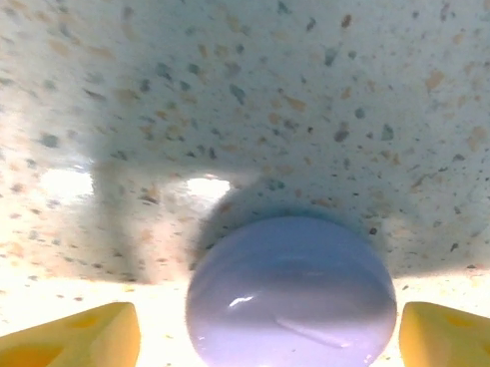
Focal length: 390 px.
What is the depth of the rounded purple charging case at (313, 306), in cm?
8.6
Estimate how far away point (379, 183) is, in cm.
8.9
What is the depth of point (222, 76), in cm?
7.7
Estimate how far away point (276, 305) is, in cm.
8.0
